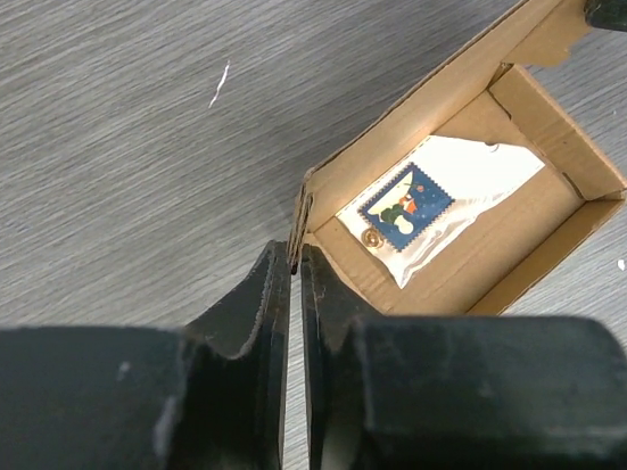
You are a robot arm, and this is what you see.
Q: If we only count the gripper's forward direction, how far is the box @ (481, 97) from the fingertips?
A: About 0.106 m.
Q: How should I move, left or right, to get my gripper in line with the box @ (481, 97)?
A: Right.
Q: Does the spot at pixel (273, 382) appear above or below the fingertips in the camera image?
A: Below.
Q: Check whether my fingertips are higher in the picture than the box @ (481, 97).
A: No.
